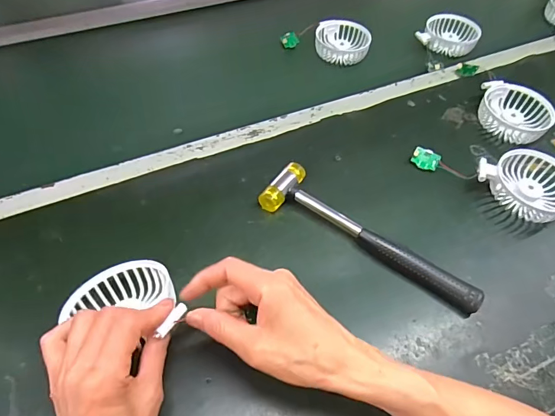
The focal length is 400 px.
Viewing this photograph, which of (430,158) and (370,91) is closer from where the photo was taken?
(430,158)

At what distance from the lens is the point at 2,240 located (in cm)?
39.8

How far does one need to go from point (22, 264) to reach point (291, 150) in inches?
12.04

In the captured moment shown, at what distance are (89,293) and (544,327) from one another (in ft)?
1.399

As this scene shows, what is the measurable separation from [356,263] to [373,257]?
0.061 feet

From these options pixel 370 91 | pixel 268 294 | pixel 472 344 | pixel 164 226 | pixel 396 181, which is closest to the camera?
pixel 268 294

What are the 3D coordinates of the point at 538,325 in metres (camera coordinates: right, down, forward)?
(0.253, 0.114, 0.391)

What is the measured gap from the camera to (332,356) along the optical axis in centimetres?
27.7

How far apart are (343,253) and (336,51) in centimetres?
38.0

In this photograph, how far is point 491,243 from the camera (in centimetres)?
44.0

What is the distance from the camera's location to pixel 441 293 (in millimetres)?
392

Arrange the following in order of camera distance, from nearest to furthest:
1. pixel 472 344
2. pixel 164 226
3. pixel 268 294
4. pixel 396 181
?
1. pixel 268 294
2. pixel 472 344
3. pixel 164 226
4. pixel 396 181

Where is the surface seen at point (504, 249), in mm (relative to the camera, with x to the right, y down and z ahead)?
(248, 45, 442)

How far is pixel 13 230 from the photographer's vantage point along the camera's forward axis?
403 millimetres

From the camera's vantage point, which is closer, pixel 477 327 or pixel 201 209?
pixel 477 327

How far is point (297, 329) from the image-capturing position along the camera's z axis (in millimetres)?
276

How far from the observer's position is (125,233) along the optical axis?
0.423 m

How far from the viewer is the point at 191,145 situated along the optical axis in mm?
513

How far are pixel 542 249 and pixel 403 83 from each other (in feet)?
0.999

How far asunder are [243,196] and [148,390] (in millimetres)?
228

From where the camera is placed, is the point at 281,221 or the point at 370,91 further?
the point at 370,91

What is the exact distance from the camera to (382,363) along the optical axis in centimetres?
28.5

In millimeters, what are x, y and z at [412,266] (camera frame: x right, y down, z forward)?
(133, 57, 399)
